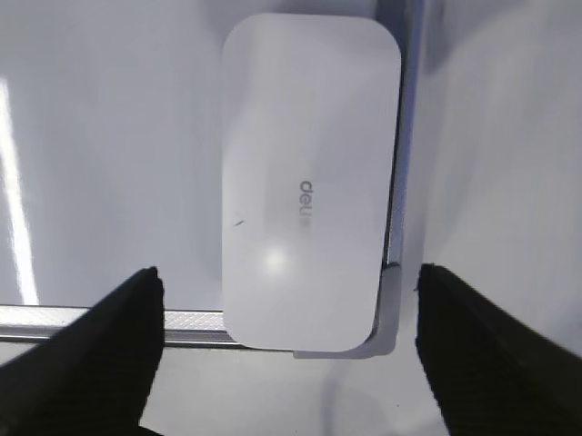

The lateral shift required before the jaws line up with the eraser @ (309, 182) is 8 millimeters to the right.
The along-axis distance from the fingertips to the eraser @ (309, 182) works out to 47 millimeters.
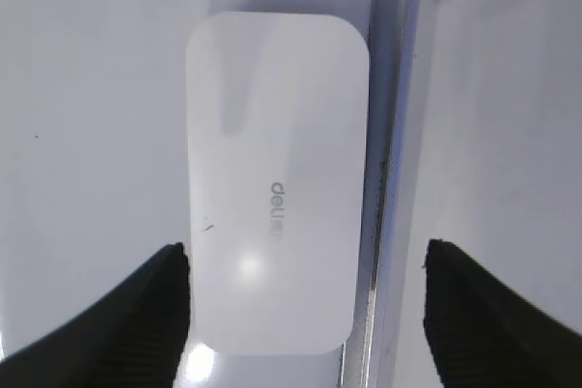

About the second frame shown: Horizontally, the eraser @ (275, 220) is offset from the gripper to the left.
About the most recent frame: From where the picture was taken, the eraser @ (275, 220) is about 183 millimeters away.
